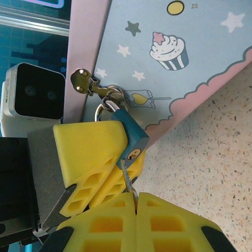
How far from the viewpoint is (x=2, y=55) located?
0.705 metres

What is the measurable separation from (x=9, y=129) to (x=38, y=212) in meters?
0.072

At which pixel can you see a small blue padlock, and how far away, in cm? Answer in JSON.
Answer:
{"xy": [130, 137], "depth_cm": 10.9}

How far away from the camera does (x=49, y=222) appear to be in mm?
112

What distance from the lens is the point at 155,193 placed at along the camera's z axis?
0.911ft

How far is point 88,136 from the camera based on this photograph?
0.107 meters

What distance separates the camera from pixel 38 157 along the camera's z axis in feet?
0.392

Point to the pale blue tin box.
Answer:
(185, 63)

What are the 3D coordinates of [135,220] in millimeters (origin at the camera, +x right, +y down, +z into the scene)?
(3, 31, 67)

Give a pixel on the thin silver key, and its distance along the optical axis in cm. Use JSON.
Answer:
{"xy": [127, 178], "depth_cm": 10.8}

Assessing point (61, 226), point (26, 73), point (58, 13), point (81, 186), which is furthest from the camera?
point (58, 13)

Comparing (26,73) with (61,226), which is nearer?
(61,226)

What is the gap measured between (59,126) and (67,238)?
2.36 inches

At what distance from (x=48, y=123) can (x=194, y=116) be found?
0.453 ft

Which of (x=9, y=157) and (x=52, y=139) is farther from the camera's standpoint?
(x=9, y=157)

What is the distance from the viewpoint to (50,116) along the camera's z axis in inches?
6.82

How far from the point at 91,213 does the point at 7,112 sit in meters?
0.122

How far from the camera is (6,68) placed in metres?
0.703

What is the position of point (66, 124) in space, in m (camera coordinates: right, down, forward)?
(-0.031, -0.001, 0.108)

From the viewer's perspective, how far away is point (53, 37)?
76.5 centimetres
